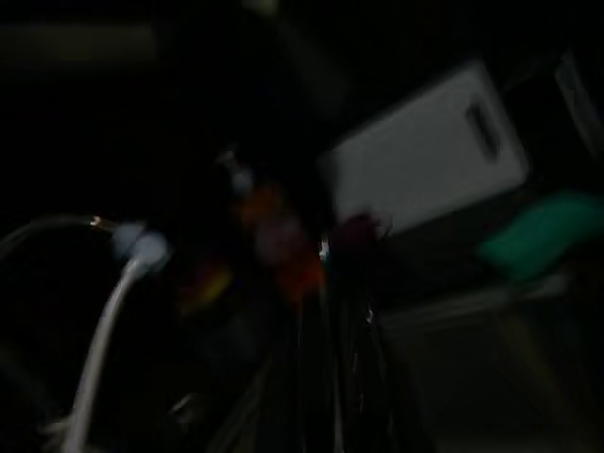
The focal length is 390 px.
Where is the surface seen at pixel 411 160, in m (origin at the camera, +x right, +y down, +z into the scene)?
(0.170, -0.106, 0.616)

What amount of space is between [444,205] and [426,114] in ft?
0.473

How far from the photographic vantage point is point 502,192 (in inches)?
22.77

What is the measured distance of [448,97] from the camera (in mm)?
572

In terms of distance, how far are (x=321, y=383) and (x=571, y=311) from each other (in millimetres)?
372

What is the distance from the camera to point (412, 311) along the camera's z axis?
49.0 cm

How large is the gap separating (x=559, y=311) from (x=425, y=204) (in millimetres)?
285

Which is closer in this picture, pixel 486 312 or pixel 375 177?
pixel 486 312

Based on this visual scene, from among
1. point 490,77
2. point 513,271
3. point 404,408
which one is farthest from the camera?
point 490,77

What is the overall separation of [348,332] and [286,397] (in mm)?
20

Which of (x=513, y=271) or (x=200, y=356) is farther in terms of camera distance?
(x=200, y=356)

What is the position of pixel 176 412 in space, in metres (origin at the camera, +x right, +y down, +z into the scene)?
(-0.171, 0.245, 0.500)

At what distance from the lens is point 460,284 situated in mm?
476

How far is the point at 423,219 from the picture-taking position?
626 millimetres

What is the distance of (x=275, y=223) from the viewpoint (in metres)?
0.607

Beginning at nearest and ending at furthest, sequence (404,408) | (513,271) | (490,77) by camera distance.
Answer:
(404,408) → (513,271) → (490,77)

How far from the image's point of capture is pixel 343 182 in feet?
2.194

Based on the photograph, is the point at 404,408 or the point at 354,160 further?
the point at 354,160

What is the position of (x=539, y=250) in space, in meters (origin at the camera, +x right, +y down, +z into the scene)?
(0.243, 0.025, 0.398)

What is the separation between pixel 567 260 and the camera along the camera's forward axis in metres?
0.397

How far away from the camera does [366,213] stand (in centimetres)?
66.3

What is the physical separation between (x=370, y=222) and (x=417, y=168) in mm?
118

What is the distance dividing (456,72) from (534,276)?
0.329 m
